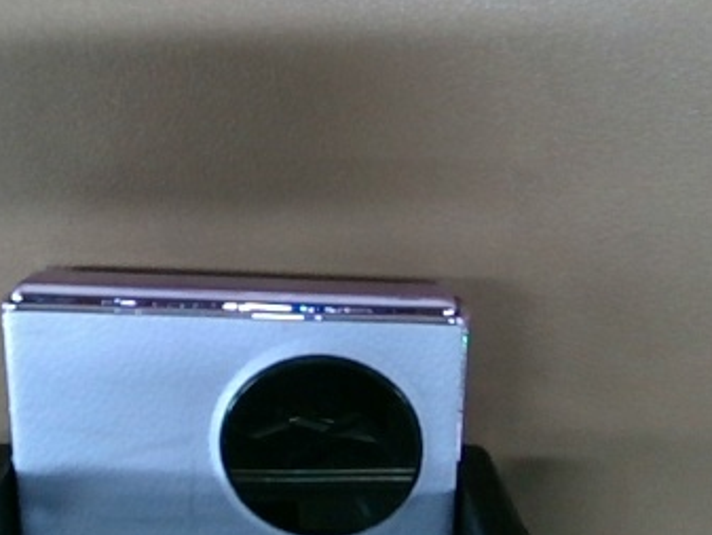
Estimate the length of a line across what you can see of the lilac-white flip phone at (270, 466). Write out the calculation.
True size ≈ 7.1 cm
Opposite edges: (15, 466), (455, 466)
Apparent size = 455 - 15 = 440 px
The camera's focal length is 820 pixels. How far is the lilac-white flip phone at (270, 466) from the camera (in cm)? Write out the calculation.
Distance = focal length * true size / apparent size = 820 * 7.1 / 440 = 13.2 cm
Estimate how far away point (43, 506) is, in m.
0.135
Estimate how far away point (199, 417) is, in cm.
12.9
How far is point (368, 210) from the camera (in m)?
0.138
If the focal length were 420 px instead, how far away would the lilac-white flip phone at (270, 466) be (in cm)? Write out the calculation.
Distance = focal length * true size / apparent size = 420 * 7.1 / 440 = 6.8 cm
